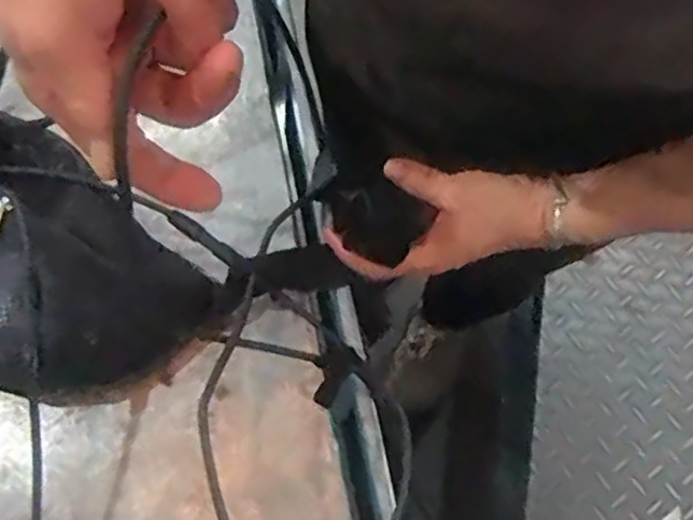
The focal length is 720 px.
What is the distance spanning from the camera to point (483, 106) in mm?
388

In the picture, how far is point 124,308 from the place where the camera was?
0.431 meters

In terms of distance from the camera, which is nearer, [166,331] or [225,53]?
[225,53]

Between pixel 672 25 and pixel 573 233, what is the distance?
0.727ft

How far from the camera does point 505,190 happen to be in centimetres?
43.6

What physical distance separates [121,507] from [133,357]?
0.303 ft

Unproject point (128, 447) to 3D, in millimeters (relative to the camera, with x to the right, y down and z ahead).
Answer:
(-137, 117, 454)

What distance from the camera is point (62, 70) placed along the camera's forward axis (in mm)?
238

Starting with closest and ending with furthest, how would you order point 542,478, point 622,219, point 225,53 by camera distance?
point 225,53
point 622,219
point 542,478

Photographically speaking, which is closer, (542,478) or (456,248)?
(456,248)

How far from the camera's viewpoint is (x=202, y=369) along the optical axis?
0.463 meters

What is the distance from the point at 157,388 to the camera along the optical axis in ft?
1.525

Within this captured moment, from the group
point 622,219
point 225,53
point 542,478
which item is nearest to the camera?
point 225,53

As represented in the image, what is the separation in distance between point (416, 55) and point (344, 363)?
18.4 centimetres

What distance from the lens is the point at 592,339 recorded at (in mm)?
910

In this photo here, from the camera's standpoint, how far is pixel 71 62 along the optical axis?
23.6 cm

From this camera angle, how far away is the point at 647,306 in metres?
0.917

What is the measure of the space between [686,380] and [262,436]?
25.04 inches

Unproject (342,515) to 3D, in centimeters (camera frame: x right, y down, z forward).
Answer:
(-0.2, 15.4, 44.1)

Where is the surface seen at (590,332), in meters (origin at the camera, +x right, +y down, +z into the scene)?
(0.307, 0.090, 0.913)

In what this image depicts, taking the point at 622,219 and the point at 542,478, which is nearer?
the point at 622,219

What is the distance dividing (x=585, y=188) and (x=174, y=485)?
30.8cm

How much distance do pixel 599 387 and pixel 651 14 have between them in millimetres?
730
